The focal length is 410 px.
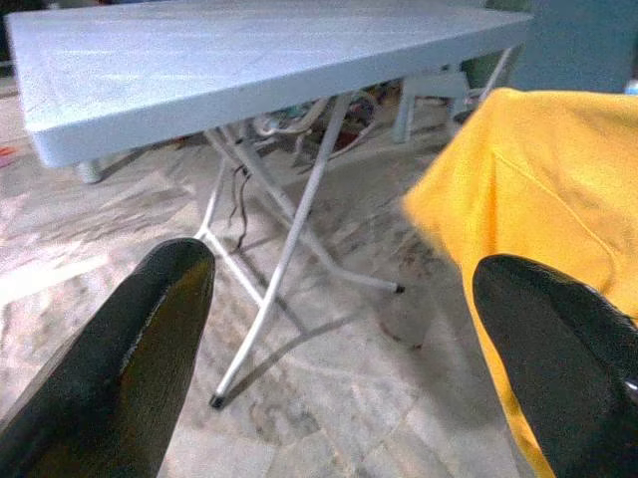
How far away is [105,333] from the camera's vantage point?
6.2 cm

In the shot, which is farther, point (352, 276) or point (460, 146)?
point (352, 276)

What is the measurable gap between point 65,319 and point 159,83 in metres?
0.918

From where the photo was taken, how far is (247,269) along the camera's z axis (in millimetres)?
1242

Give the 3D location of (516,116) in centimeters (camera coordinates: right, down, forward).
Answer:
(13.5, -8.5, 28.3)

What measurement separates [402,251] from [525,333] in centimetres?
123.7

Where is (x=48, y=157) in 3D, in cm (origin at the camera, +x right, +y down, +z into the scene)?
(-25.3, -7.3, 37.3)

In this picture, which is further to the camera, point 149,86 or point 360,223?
point 360,223

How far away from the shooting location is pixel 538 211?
0.275 metres

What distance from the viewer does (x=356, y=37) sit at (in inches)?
23.93

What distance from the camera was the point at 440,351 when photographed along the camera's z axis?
1005 mm

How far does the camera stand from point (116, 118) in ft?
1.270

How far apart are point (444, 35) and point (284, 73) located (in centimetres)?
28.5

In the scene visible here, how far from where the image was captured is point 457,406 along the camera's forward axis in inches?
35.19

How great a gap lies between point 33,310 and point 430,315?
1094 millimetres

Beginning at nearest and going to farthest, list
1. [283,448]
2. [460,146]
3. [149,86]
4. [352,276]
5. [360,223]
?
[460,146]
[149,86]
[283,448]
[352,276]
[360,223]

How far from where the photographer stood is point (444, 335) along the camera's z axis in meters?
1.043

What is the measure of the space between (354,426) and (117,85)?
765 millimetres

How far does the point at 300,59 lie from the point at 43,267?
116.7 centimetres

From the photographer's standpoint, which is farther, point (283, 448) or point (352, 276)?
point (352, 276)

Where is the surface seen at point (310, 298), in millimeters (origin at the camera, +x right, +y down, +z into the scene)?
(-35, 172, 1148)

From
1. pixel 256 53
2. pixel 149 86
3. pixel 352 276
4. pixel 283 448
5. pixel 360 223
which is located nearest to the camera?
pixel 149 86

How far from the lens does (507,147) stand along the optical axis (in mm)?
292
